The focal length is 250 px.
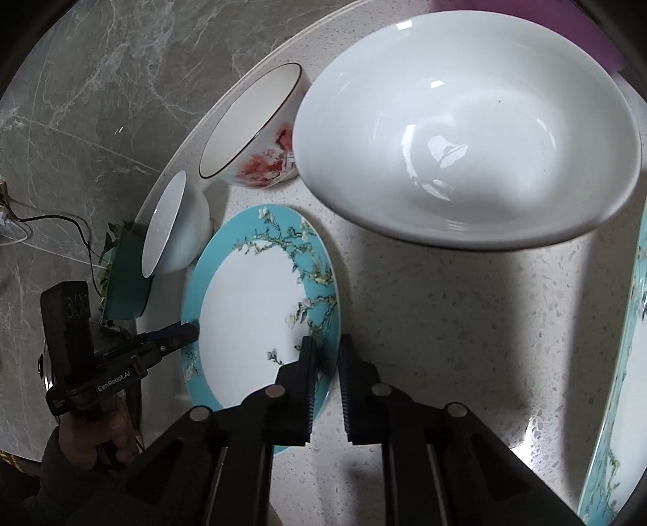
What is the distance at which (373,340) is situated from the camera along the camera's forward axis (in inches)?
4.61

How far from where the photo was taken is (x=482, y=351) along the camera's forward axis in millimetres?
86

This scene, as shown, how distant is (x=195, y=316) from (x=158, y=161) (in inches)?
9.84

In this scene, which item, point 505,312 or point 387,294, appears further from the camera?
point 387,294

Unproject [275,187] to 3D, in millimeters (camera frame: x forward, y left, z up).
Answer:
(195, 39, 76)

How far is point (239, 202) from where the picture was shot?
0.226 m

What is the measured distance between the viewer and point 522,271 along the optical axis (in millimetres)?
81

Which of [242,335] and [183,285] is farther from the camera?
[183,285]

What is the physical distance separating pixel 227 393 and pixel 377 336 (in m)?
0.135

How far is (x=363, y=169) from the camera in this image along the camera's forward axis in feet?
0.391

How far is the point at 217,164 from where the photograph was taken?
0.571ft

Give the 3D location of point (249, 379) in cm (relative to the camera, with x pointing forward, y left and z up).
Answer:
(16.1, 5.2, -7.3)

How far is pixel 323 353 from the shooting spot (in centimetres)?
12.5

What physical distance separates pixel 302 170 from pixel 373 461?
13.9 centimetres

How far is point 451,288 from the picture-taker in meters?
0.100

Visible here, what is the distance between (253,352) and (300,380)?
8.6 cm

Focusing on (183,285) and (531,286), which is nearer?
(531,286)
